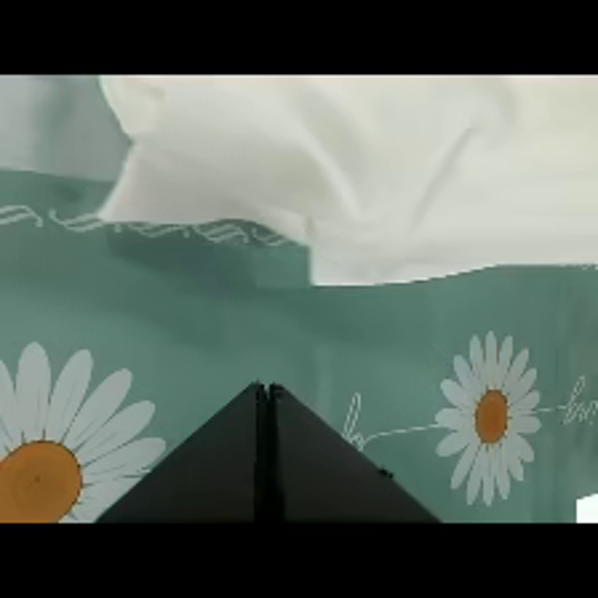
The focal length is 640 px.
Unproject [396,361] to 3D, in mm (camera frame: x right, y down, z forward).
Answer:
(72, 32, 394)

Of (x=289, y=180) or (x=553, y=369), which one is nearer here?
(x=289, y=180)

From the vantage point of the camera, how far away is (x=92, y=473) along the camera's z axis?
0.926 feet

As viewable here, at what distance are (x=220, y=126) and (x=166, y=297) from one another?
0.090m

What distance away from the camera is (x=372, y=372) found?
1.255ft

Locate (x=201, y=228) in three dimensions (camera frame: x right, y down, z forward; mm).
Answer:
(-38, -40, 315)

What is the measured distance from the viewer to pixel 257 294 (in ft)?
1.098

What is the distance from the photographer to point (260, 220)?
33.6 centimetres

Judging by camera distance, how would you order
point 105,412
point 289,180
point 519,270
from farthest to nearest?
point 519,270 → point 289,180 → point 105,412

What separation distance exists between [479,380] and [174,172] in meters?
0.259

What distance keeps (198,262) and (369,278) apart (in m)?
0.115

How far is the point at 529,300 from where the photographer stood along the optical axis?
0.477 metres

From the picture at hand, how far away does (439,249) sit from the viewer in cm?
40.9

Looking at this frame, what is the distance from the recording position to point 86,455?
28.1cm

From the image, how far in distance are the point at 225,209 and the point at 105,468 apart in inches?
5.38

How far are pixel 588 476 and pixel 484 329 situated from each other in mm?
182

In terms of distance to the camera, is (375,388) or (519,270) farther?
(519,270)

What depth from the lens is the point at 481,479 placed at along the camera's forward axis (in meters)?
0.443

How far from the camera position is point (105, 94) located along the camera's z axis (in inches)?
11.29

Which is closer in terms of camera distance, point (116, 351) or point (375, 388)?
point (116, 351)

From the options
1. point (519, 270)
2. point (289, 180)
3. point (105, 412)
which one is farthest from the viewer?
point (519, 270)

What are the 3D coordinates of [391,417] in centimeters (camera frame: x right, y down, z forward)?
(6.8, 6.6, 39.1)
